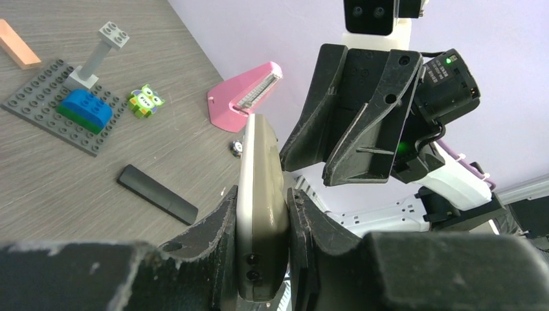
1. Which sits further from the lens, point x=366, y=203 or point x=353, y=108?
Point x=366, y=203.
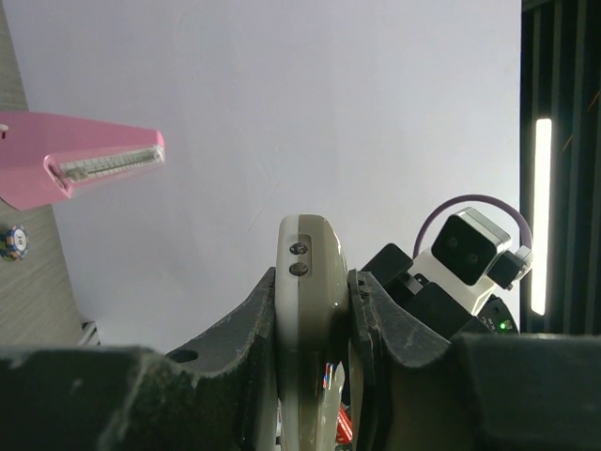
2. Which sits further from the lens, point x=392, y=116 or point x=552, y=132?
Point x=552, y=132.
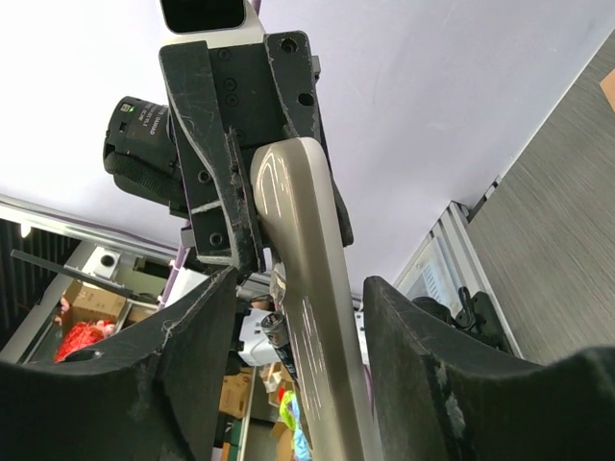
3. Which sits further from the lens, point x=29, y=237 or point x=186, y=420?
Point x=29, y=237.
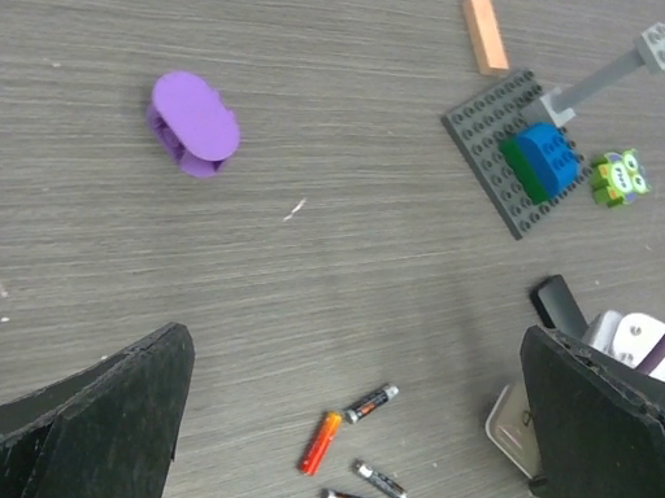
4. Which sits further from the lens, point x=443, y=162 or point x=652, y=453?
Point x=443, y=162.
